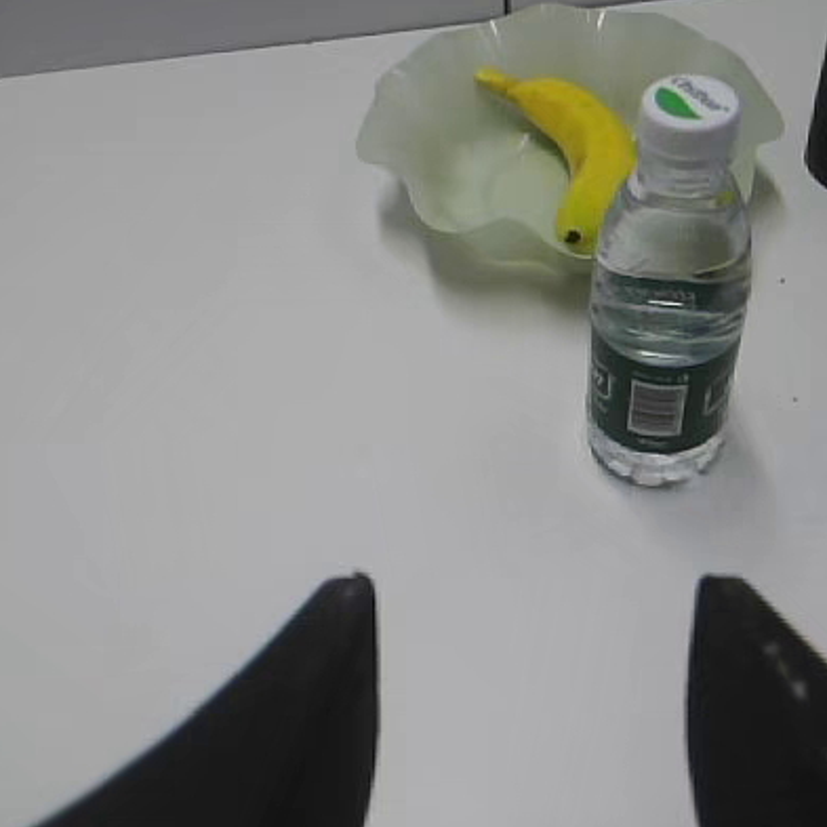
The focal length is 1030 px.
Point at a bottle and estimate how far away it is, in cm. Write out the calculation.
Position in the image: (672, 257)
Endpoints: (594, 267), (748, 293)
Size in the image = √((748 - 594)² + (293 - 267)²) = 156 px
Actual size ≈ 5.5 cm
Depth = focal length · actual size / size in the image = 1030 · 5.5 / 156 = 36.3 cm
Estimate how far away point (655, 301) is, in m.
0.36
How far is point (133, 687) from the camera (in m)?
0.38
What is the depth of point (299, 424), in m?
0.47
